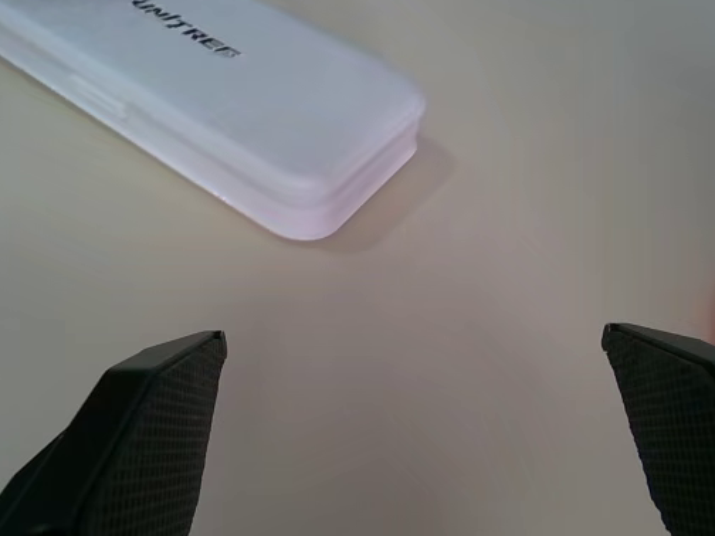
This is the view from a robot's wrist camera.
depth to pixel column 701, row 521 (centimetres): 7
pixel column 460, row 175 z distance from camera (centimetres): 22
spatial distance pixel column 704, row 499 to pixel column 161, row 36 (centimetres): 20
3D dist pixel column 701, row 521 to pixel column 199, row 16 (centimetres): 21
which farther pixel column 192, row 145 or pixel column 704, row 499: pixel column 192, row 145
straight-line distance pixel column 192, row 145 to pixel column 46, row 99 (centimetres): 8
